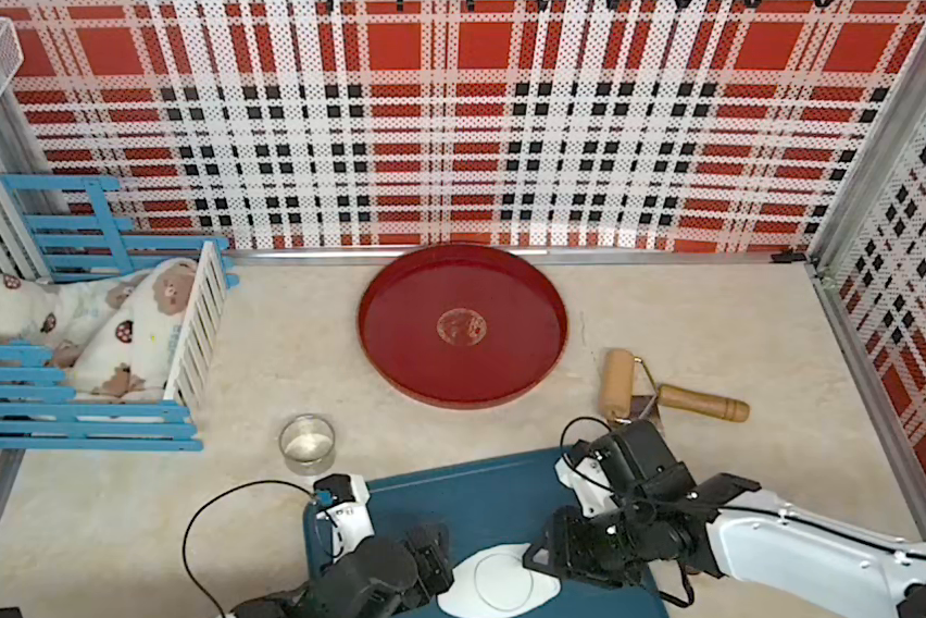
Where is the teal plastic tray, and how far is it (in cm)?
(314, 519), 94.7 cm
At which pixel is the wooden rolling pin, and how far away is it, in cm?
(629, 393), 105.2 cm
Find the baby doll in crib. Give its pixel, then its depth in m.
(114, 335), 1.055 m
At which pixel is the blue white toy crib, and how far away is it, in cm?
(35, 322), 105.9 cm
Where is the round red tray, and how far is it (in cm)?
(475, 326), 114.3 cm
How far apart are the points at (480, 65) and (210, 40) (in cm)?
34.6
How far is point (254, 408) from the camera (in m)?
1.065
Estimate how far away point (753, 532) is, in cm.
60.0
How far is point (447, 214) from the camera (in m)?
1.267
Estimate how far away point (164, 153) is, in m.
1.149
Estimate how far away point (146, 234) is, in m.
1.270
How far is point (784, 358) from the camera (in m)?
1.114
